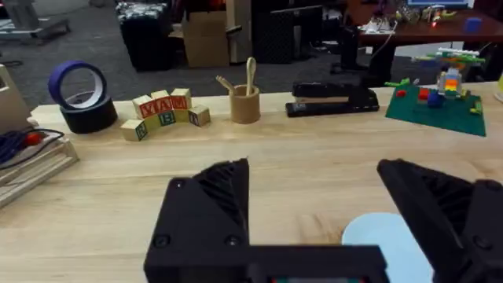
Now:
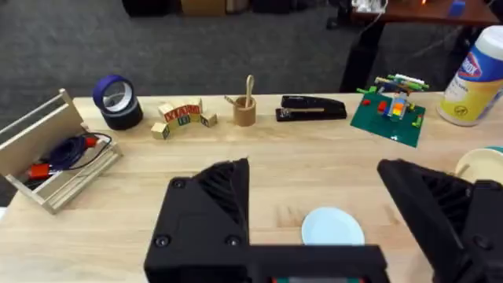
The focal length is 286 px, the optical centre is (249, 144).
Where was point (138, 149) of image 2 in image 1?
[102, 152]
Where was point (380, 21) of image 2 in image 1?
[390, 43]
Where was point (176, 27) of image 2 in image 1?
[181, 78]
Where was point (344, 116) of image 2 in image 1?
[376, 108]
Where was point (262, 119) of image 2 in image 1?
[269, 116]
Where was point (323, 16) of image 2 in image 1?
[326, 62]
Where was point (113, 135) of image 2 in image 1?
[71, 136]
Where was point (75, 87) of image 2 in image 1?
hidden
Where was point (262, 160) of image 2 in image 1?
[271, 159]
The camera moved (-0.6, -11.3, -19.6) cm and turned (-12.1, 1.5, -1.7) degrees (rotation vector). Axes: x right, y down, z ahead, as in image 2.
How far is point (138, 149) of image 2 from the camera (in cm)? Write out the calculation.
In image 1: (102, 152)
Lens distortion: small
Without the rotation = (102, 152) rotated by (12.1, -1.5, 1.7) degrees = (90, 86)
Parallax in y = 86 - 149 = -63 px
Pixels from centre = 86 - 144 = -58 px
Depth = (focal length * move down - pixels from centre * move ahead) / parallax = (286 * (-11.3) - (-58) * (-19.6)) / (-63) = (-3231.8 - 1136.8) / (-63) = -4368.6 / (-63) = 69.3 cm
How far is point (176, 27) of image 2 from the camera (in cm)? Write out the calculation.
In image 1: (181, 78)
Lens distortion: small
Without the rotation = (181, 78) rotated by (12.1, -1.5, 1.7) degrees = (171, 7)
Parallax in y = 7 - 27 = -20 px
Pixels from centre = 7 - 144 = -137 px
Depth = (focal length * move down - pixels from centre * move ahead) / parallax = (286 * (-11.3) - (-137) * (-19.6)) / (-20) = (-3231.8 - 2685.2) / (-20) = -5917 / (-20) = 295.9 cm
